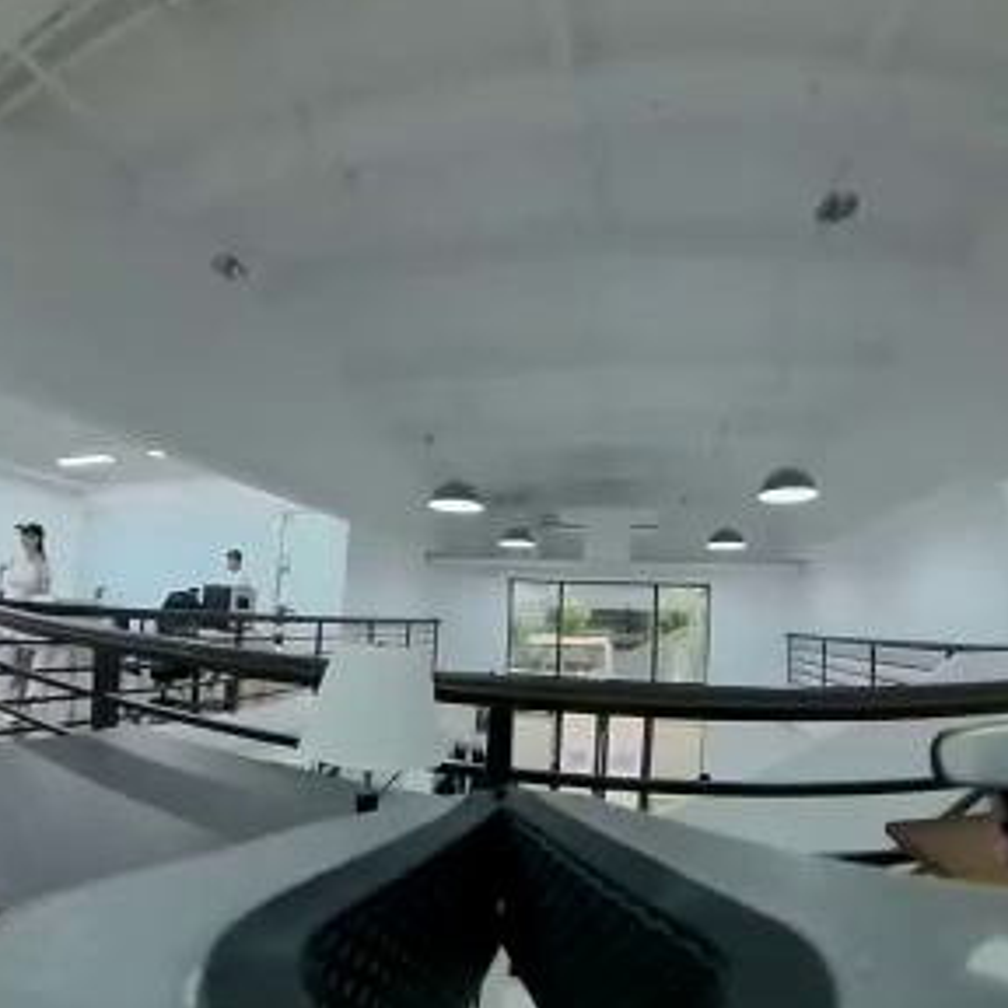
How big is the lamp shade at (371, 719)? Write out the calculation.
Actual size ≈ 18.9 cm
Edge pixels: (371, 645), (371, 782)
Apparent size = 782 - 645 = 137 px
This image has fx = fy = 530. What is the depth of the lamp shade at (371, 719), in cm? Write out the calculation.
Depth = focal length · actual size / apparent size = 530 · 18.9 / 137 = 73.1 cm
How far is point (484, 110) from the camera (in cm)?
231.6
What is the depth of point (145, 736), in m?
1.250
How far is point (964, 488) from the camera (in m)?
4.011
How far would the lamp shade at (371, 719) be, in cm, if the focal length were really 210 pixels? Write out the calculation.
Depth = focal length · actual size / apparent size = 210 · 18.9 / 137 = 29.0 cm
